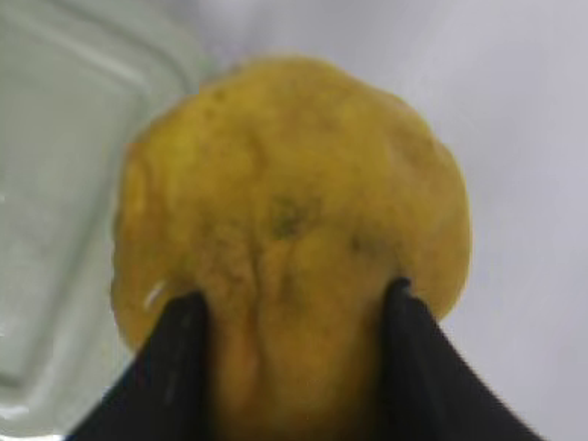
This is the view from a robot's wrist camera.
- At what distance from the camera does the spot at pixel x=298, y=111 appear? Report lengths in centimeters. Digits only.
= 12.3
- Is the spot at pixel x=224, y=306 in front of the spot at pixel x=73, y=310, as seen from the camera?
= Yes
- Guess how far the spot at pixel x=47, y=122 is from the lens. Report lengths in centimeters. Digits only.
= 20.9
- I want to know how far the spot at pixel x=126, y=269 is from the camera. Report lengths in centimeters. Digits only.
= 12.9
